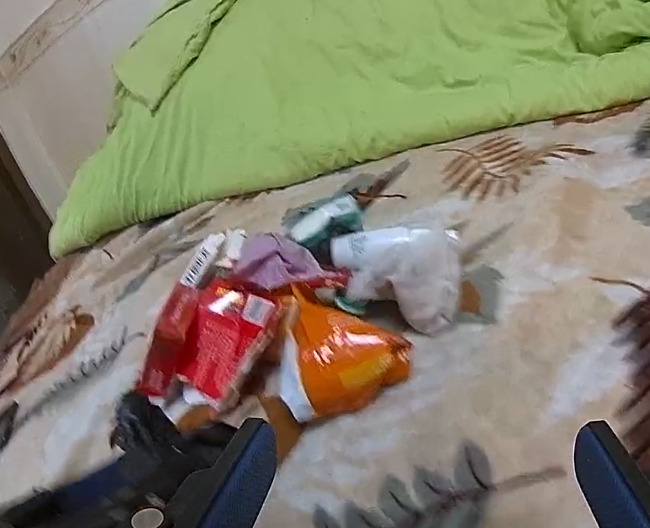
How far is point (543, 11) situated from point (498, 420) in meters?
0.601

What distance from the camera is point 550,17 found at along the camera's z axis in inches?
21.50

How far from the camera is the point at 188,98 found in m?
0.681

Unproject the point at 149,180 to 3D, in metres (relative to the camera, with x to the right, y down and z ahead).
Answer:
(-0.277, -0.130, 0.684)

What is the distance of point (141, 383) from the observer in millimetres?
323

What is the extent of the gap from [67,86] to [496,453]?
1.305 m

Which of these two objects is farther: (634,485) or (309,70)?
(309,70)

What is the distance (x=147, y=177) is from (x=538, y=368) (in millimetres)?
636

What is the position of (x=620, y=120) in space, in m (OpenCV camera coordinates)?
(0.321, -0.171, 0.430)

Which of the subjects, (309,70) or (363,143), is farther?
(309,70)

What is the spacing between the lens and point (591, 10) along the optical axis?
509mm

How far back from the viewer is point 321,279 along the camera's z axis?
31.7 cm

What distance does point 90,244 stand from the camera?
773 millimetres

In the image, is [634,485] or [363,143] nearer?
[634,485]

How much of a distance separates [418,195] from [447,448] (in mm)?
289

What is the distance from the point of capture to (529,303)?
0.871 feet

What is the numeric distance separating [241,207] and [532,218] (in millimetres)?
401

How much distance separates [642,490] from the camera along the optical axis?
0.218 feet

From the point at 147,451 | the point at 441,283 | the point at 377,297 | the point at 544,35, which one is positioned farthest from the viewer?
the point at 544,35

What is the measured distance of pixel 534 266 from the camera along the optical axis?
11.32 inches

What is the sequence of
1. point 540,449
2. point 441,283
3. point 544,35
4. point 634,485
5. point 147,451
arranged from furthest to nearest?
point 544,35 > point 441,283 > point 147,451 > point 540,449 > point 634,485

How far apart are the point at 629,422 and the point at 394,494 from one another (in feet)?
0.385

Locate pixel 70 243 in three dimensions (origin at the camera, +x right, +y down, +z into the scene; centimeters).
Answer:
(-47.2, -4.5, 76.7)
